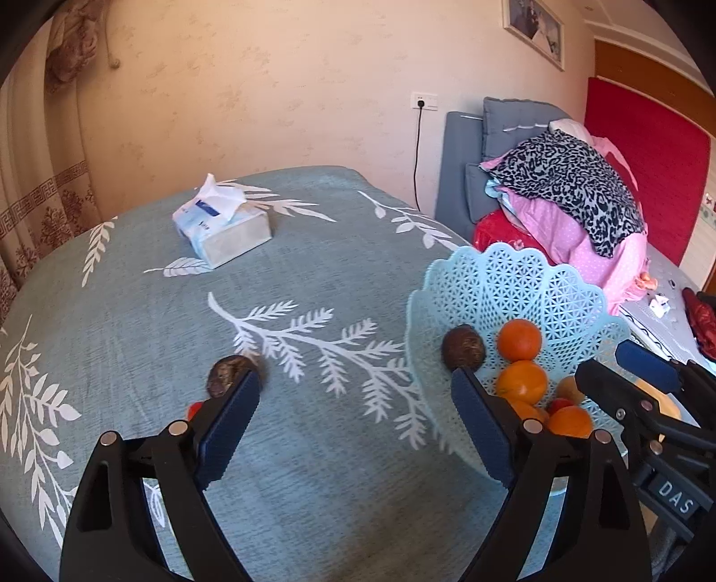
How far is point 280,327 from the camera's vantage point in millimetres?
234

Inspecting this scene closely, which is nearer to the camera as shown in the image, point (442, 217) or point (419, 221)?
point (419, 221)

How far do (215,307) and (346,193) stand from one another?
302 mm

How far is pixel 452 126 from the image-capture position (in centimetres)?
123.0

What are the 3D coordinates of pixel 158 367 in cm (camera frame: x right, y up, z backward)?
(-17.3, -6.3, -19.2)

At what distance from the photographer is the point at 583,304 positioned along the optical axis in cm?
20.0

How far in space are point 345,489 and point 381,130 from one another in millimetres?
1349

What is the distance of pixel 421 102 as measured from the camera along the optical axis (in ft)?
3.657

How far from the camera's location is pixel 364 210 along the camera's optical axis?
40.6cm

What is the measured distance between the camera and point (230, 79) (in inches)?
27.66

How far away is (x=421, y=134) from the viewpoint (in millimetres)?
1237

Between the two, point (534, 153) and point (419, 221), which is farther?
point (534, 153)

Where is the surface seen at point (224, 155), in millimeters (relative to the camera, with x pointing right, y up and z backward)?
(-501, 543, -879)

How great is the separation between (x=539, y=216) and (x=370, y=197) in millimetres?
1036

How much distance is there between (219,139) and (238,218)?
0.831 m

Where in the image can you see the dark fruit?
[228, 375]

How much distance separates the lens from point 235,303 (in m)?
0.252

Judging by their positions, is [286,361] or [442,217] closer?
[286,361]
